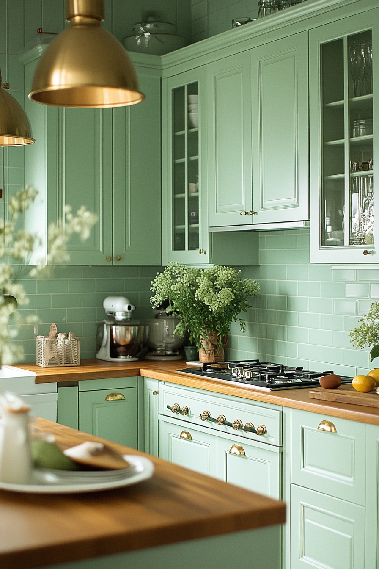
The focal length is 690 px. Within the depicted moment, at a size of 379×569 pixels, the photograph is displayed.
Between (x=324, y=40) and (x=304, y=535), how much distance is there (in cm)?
219

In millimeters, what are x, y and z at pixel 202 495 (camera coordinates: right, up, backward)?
(27, -432, -1407)

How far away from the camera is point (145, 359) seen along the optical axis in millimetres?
4312

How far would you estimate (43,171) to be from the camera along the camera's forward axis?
13.1 ft

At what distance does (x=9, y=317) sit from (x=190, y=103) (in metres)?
2.95

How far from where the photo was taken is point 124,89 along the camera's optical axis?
1.51 metres

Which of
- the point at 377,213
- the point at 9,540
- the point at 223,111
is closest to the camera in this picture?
the point at 9,540

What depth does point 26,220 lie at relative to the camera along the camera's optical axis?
422 centimetres

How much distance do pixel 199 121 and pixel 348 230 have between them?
136 centimetres

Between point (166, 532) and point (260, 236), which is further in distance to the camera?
point (260, 236)

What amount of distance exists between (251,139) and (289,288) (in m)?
0.84

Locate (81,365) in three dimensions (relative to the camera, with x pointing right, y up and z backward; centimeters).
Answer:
(-63, -48, -402)

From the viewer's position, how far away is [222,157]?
12.4 feet

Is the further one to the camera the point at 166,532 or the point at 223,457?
the point at 223,457

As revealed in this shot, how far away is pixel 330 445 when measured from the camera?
8.86 feet

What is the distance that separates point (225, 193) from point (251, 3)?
50.5 inches

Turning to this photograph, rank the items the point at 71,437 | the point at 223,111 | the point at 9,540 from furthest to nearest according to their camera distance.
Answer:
the point at 223,111, the point at 71,437, the point at 9,540

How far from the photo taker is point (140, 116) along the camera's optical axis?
4250 millimetres

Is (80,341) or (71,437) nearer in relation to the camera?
(71,437)

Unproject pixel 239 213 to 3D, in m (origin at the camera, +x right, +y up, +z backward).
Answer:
(0.27, 0.38, -3.66)

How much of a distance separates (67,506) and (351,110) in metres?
2.29

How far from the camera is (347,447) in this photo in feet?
8.61

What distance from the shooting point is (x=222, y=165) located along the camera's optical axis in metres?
3.78
